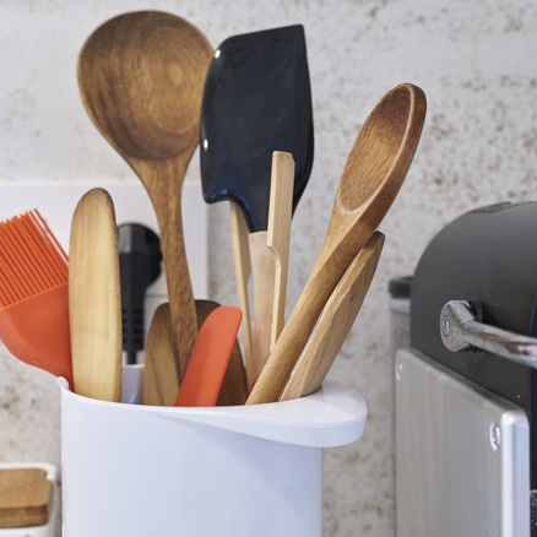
How far away does the wooden spatula near (95, 299) sit from the point where this was shot?
=> Around 41.0 centimeters
Estimate depth: the black silicone spatula near (249, 142).
=> Around 45.9 centimeters
Would you say the black silicone spatula near (249, 142) is wider than 3 centimeters? Write 1 for yes and 0 for no.
=> 1
teleop here, will the wooden spatula near (95, 299) fit between the pads at 1.3 centimeters open? Write 1 for yes and 0 for no.
=> 0
